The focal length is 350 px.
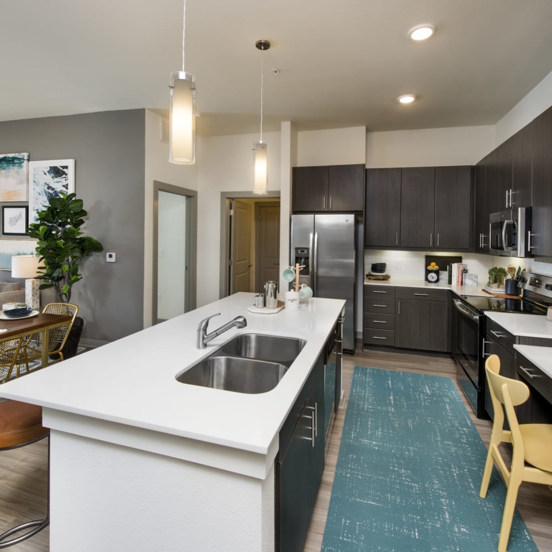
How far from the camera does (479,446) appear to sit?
2.44m

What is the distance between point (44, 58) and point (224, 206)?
2.60m

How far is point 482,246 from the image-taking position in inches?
154

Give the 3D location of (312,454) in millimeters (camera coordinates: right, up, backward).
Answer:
(171, -834, -1652)

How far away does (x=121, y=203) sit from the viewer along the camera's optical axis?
423cm

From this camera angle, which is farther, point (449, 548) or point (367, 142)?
point (367, 142)

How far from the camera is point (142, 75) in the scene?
324cm

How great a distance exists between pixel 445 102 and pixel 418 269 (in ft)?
6.68

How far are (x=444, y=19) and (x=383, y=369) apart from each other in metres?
3.16

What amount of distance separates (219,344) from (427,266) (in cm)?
375

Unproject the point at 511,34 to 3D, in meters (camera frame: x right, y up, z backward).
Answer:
(1.66, 1.70, -2.50)

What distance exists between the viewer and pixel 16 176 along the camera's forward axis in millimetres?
4695

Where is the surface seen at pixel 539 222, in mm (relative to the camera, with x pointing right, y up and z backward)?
(1861, 377, -2504)

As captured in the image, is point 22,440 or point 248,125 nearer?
point 22,440

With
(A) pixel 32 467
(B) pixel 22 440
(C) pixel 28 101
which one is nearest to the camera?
(B) pixel 22 440

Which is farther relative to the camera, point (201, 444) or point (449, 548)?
point (449, 548)

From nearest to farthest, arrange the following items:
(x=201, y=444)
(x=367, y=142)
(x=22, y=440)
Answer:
(x=201, y=444) < (x=22, y=440) < (x=367, y=142)

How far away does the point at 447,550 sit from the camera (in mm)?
1624

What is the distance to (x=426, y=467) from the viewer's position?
222 cm

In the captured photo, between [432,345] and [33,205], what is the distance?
5.36 metres

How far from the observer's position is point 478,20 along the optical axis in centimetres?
234

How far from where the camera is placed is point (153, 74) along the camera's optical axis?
322cm

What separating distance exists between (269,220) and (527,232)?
4609 millimetres
